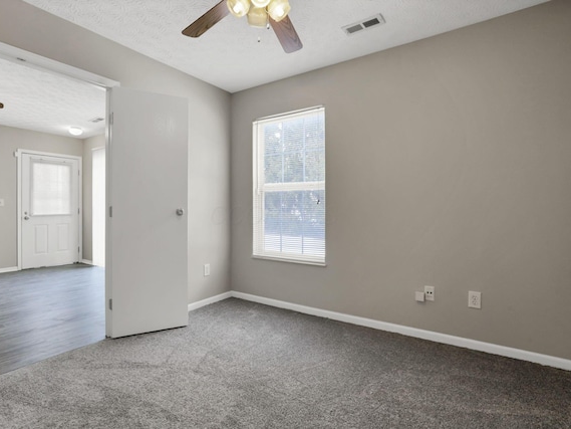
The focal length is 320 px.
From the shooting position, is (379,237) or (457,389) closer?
(457,389)

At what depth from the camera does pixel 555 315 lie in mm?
2293

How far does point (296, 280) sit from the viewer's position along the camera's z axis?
3464mm

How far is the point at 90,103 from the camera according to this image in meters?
4.32

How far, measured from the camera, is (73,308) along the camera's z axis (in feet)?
11.2

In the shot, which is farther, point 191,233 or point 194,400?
point 191,233

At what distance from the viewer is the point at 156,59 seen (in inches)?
120

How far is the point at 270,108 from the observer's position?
11.8ft

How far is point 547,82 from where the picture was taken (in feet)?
7.56

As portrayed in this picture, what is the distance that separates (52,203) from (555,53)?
24.4 feet

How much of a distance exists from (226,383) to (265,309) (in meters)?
1.48

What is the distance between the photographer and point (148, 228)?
2.78m

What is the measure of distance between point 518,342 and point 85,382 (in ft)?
9.88

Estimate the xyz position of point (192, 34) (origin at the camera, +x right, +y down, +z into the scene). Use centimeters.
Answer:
(-59, -114, 199)

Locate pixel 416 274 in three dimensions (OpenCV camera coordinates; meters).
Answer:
(1.14, 0.52, 2.79)

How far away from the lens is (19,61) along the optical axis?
2.21 m

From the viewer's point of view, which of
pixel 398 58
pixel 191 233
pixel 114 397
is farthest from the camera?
pixel 191 233

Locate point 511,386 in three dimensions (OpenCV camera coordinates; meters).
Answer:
(1.40, 1.07, 2.02)

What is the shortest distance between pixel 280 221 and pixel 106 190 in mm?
1788

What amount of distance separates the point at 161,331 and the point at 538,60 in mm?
3662

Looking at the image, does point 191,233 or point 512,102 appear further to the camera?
point 191,233

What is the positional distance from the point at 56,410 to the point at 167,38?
275 cm

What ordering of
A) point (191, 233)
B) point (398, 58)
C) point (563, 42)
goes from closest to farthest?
point (563, 42) < point (398, 58) < point (191, 233)
